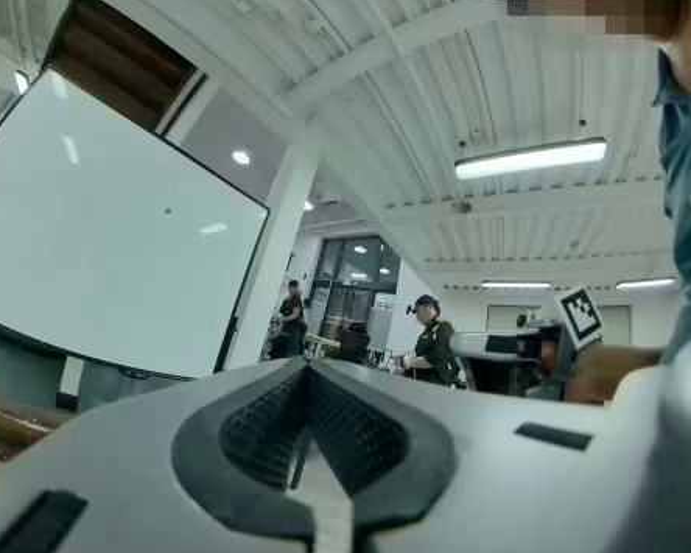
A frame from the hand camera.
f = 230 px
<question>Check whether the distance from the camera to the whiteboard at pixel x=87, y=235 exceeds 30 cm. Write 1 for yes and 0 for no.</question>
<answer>1</answer>
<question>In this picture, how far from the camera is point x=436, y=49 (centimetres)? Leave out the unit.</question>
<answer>105</answer>
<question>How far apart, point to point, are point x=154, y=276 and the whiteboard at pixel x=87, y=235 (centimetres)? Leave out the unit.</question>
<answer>29</answer>
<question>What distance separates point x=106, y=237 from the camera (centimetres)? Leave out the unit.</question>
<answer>56</answer>
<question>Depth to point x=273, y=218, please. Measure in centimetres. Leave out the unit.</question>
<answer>161</answer>
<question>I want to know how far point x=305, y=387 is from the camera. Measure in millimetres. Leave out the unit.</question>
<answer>104</answer>
